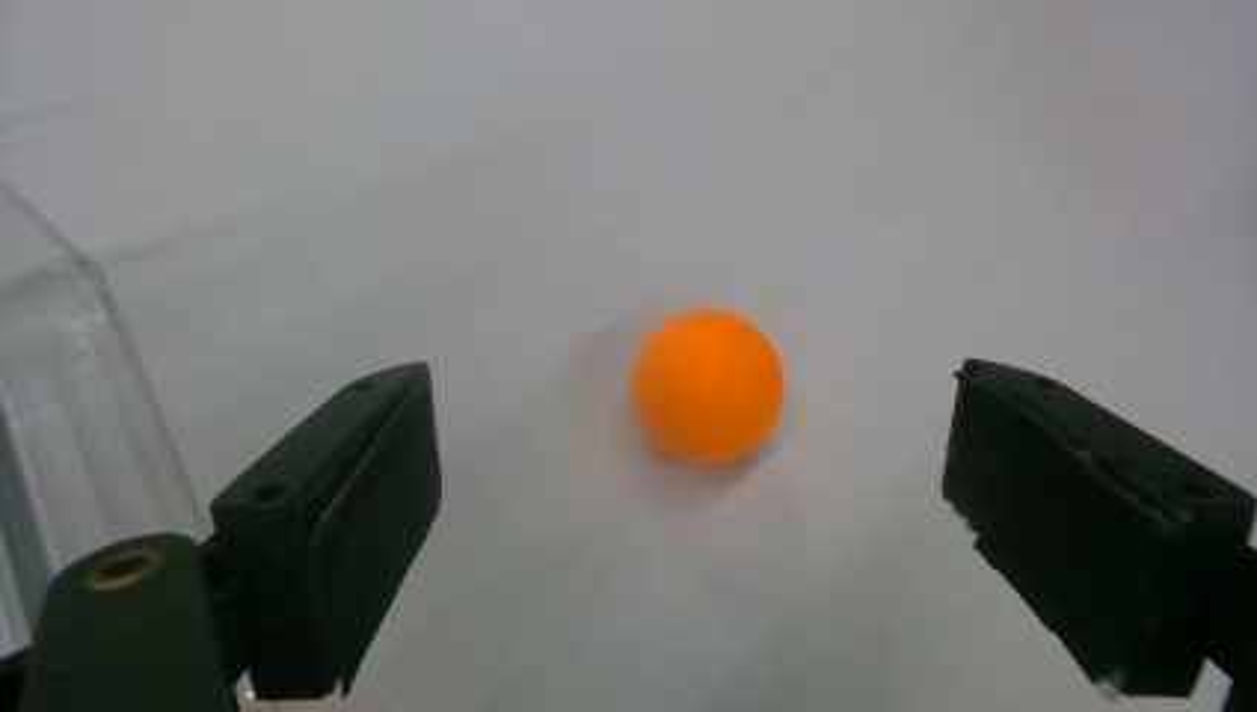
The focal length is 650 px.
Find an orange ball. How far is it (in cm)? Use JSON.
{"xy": [710, 378], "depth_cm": 15.4}
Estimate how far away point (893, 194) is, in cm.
23.7
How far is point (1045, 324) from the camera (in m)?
0.22
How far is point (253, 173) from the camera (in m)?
0.20
